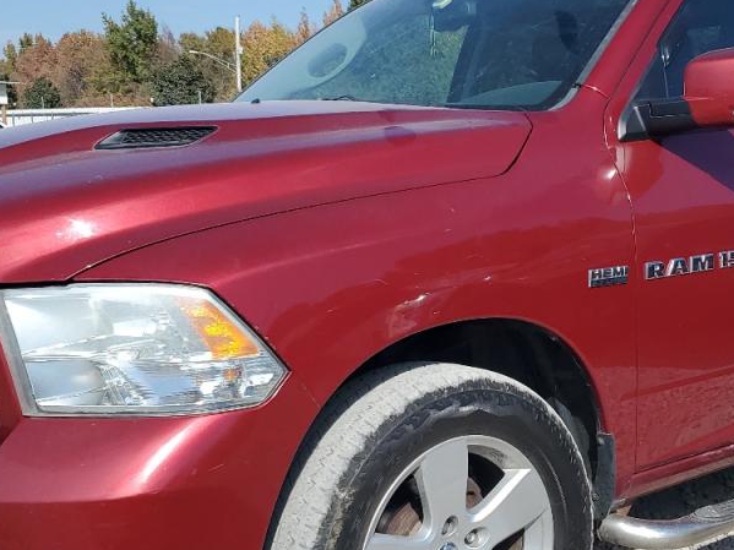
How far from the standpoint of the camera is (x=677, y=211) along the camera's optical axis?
110 inches

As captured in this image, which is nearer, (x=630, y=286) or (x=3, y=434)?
(x=3, y=434)

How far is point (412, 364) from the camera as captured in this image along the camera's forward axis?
2.50m

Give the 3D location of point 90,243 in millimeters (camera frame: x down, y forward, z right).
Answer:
(-56, 2157, -503)

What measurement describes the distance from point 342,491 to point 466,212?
67cm

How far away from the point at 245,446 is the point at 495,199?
804 millimetres

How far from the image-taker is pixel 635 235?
107 inches

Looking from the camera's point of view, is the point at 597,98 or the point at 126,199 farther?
the point at 597,98

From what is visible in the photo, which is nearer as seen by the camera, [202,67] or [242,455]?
[242,455]

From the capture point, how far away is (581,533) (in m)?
2.67

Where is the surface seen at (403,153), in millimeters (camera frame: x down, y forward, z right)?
(-264, 2506, 83)

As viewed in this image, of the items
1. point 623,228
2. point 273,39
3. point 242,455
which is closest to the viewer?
point 242,455

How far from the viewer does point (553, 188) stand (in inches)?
103

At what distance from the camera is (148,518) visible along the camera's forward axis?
207cm

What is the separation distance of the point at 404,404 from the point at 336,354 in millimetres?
187

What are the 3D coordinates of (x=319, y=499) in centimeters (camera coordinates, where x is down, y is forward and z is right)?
(44, 224, -9)

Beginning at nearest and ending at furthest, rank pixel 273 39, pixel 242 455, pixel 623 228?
pixel 242 455 < pixel 623 228 < pixel 273 39

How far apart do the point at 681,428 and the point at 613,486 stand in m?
0.27

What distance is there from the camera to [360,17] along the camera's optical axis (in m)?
3.97

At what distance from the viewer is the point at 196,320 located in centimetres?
213

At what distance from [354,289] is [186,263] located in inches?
13.4

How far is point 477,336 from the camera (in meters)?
2.73

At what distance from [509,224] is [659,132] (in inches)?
21.9
